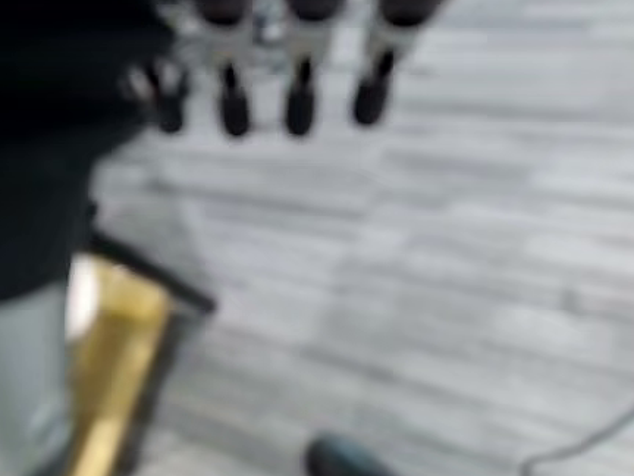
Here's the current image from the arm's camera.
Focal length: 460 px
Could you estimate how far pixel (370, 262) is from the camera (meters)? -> 0.714
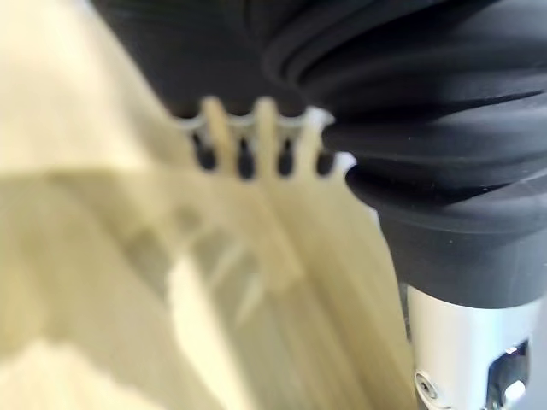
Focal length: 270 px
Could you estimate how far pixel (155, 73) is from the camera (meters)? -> 0.086
